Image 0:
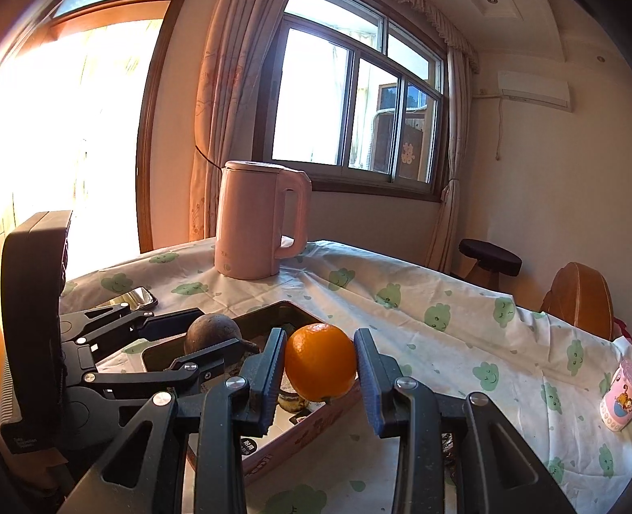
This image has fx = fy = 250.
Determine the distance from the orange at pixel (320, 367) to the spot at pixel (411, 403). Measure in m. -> 0.05m
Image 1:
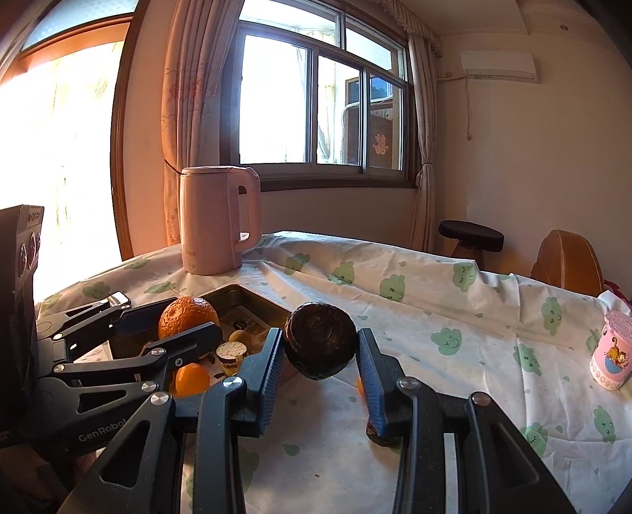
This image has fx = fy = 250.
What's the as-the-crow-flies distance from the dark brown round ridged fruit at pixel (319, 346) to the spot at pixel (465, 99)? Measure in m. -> 2.80m
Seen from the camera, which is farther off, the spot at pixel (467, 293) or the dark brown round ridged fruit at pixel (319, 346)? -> The spot at pixel (467, 293)
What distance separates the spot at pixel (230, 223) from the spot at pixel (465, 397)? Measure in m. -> 0.48m
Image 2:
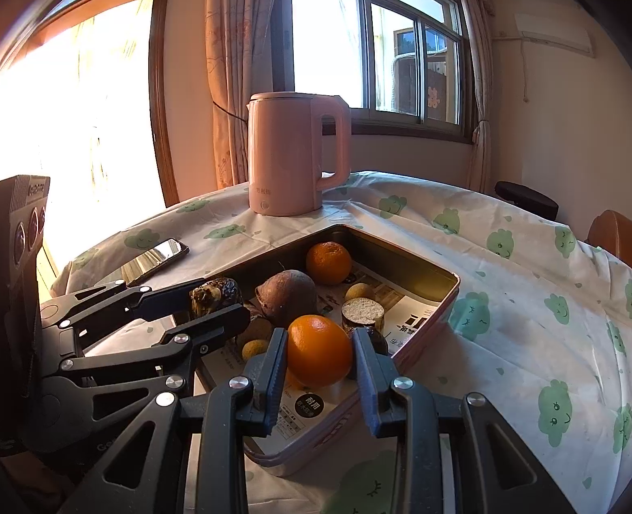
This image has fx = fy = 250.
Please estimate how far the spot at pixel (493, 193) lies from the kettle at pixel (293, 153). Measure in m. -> 2.29m
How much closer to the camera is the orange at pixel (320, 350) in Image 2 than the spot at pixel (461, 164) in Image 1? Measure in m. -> 1.96m
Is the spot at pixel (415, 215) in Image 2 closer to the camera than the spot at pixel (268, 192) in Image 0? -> Yes
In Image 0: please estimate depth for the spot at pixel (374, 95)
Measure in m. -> 1.50m
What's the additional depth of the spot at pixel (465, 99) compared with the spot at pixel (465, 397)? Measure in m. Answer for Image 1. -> 1.61m
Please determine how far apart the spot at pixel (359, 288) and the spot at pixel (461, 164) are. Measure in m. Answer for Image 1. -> 2.37m
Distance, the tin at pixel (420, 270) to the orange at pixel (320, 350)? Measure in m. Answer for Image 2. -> 0.15m
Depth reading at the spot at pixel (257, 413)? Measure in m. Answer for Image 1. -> 0.07m
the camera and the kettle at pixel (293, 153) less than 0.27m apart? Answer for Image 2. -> No
